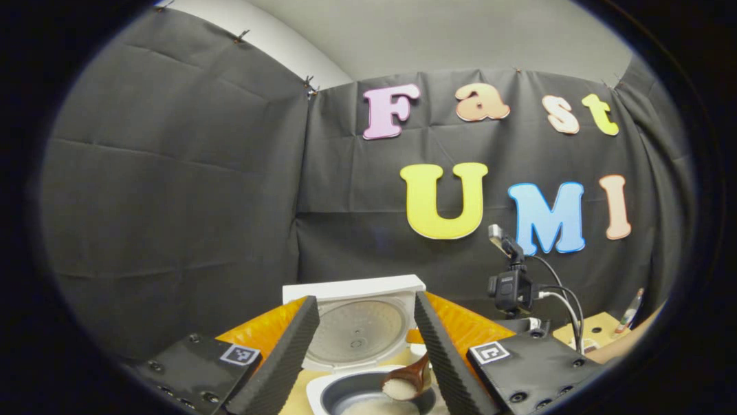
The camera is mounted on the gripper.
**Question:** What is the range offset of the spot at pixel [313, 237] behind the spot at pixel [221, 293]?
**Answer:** About 37.7 cm.

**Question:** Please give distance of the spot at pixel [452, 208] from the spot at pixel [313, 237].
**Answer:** About 64.8 cm.

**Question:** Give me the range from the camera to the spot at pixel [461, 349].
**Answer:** About 7.6 cm.

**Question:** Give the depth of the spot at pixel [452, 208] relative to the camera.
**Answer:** About 84.7 cm.

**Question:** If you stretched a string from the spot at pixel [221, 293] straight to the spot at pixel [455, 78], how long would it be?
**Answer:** About 156.1 cm.

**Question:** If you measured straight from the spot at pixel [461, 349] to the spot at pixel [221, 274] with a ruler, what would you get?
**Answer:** About 85.8 cm.

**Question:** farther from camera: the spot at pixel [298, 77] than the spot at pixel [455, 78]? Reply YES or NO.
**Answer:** YES.

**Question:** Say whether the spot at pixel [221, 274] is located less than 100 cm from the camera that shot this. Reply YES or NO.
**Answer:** YES.

